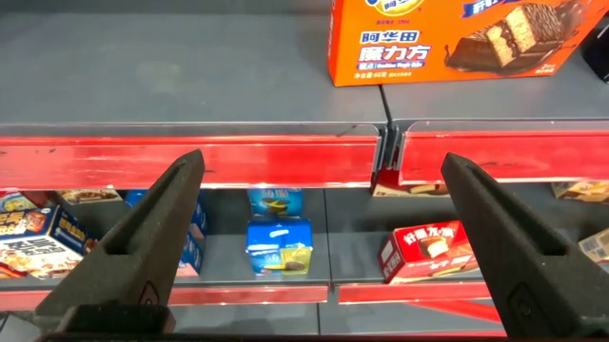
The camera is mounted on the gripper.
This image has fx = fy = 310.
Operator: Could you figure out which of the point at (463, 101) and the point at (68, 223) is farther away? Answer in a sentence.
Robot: Looking at the point at (463, 101) and the point at (68, 223), the one further back is the point at (68, 223).
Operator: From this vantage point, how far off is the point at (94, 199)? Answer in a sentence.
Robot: The photo places the point at (94, 199) at a depth of 63.1 cm.
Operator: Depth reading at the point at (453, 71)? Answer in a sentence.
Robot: Seen from the camera, the point at (453, 71) lies at a depth of 23.7 cm.
